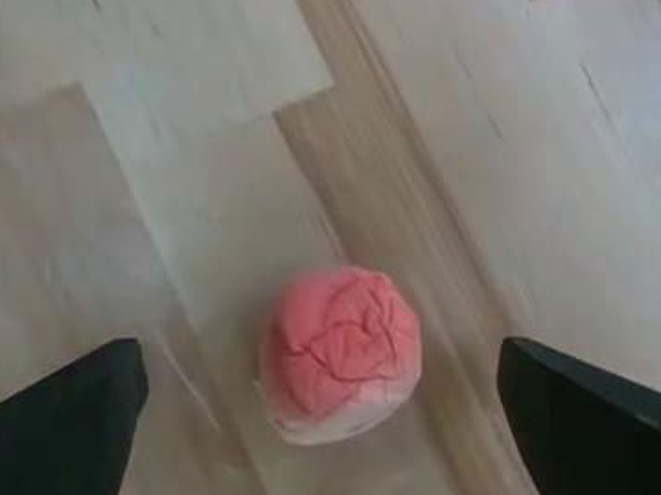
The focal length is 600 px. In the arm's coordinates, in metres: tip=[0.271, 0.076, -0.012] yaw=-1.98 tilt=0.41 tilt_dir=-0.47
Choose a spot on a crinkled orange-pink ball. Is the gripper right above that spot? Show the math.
Crinkled orange-pink ball: pixel (341, 354)
Where the gripper would land: (338, 364)
Gap right in the picture ≈ 0.000 m
Gap up in the picture ≈ 0.003 m
Picture right, in the arm's axes = (cos(yaw), sin(yaw)) = (cos(-1.98), sin(-1.98)) = (-0.398, -0.917)
Picture up, in the arm's axes = (-sin(yaw), cos(yaw)) = (0.917, -0.398)
Move = gap right · picture right + gap up · picture up = 0.000 · (-0.398, -0.917) + 0.003 · (0.917, -0.398) = (0.003, -0.001) m
Goal = tip + move = (0.271, 0.076) + (0.003, -0.001) = (0.274, 0.075) m
Length of the move = √(0.003² + (-0.001)²) = 0.003 m
Lined up (within 0.02 m)? 0.003 < 0.02, so yes
